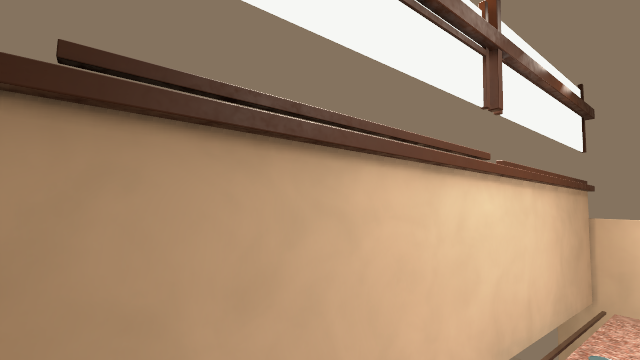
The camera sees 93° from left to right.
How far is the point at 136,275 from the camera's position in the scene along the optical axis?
0.618 m

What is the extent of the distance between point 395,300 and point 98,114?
3.382 ft

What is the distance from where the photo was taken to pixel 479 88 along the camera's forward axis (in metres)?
1.535

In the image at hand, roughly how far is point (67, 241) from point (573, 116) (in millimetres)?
3310

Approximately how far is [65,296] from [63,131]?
0.989 ft

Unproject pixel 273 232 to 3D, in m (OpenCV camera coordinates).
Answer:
(-0.124, 0.140, 0.811)

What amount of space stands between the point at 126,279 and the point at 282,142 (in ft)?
1.563

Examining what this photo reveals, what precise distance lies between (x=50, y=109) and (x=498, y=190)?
1.830 meters

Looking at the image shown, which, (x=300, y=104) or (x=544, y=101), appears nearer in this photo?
(x=300, y=104)

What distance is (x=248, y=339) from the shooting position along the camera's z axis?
754 mm

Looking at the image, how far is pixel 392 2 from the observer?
1143 millimetres

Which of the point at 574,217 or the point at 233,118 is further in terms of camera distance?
the point at 574,217

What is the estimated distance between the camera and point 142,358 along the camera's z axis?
0.617 m

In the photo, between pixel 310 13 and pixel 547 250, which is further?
pixel 547 250

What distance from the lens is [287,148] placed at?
851mm

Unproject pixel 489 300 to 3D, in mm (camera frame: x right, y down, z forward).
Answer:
(849, 604, 1520)

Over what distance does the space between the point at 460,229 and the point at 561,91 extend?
160.8 cm

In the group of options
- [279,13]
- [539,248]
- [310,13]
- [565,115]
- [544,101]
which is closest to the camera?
[279,13]

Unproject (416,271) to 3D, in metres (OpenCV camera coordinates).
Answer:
(0.374, 0.354, 1.175)

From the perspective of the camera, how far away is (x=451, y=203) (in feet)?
4.436

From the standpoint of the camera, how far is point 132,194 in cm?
62.1

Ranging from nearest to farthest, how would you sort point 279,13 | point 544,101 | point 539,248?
point 279,13
point 539,248
point 544,101

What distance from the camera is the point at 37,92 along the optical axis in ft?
1.709
